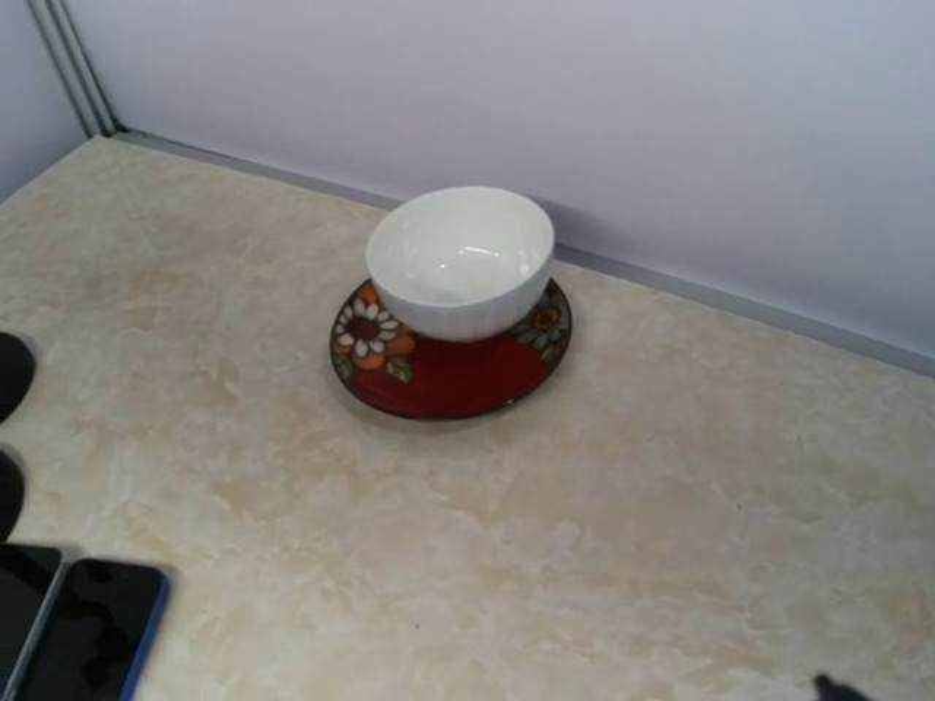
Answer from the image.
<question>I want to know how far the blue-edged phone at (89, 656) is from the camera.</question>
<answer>361 mm, roughly.</answer>
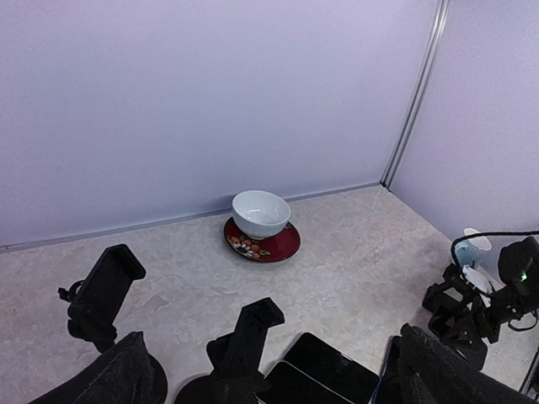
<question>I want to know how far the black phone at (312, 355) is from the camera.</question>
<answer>405 mm, roughly.</answer>
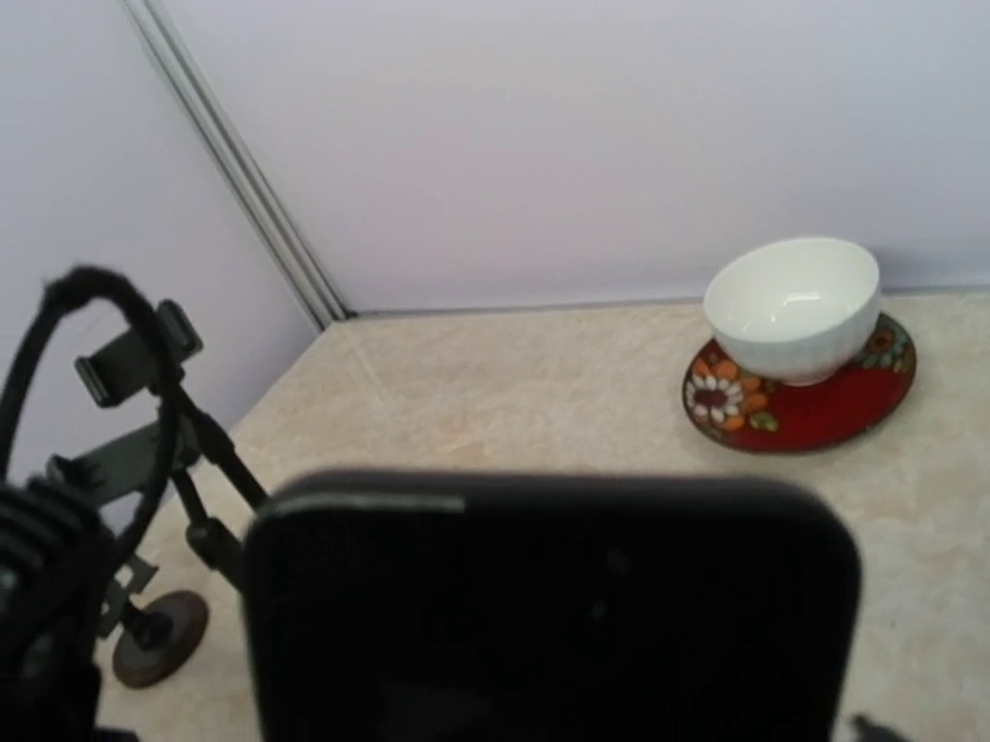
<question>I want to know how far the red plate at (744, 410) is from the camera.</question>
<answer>521 mm, roughly.</answer>
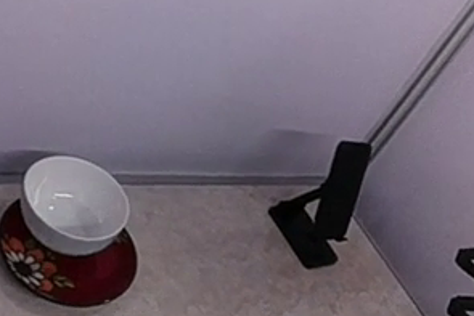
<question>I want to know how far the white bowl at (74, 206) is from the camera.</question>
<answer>609 mm, roughly.</answer>
